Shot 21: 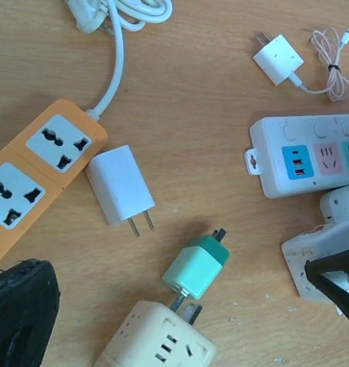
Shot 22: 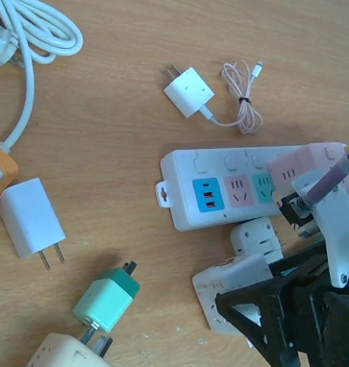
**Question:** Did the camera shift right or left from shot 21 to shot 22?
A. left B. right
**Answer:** B

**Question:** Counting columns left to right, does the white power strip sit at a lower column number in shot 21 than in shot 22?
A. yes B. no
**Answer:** B

